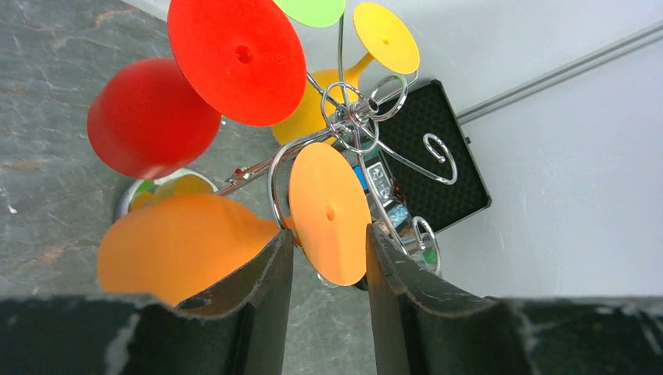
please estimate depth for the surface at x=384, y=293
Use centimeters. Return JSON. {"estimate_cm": 8}
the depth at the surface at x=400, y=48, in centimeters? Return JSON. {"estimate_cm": 30}
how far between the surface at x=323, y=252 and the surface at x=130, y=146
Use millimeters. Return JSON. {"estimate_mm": 154}
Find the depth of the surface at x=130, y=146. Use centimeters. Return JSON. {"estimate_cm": 22}
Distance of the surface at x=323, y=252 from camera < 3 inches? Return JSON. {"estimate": false}
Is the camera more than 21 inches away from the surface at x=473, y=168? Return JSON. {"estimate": true}
